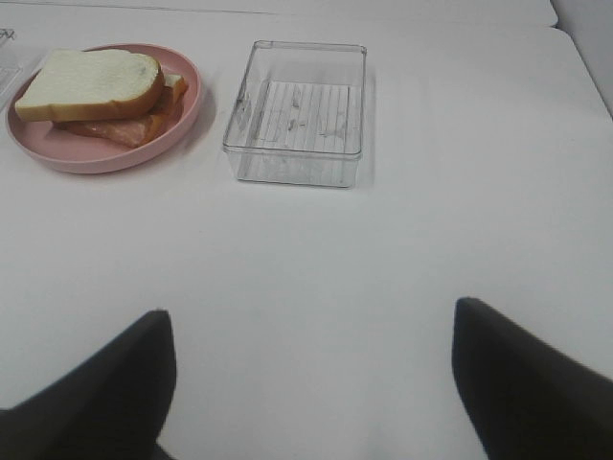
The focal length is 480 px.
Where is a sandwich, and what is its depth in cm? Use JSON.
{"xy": [113, 95], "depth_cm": 48.6}
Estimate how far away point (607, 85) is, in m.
0.560
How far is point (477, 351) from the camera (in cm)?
10.6
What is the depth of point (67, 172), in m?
0.481
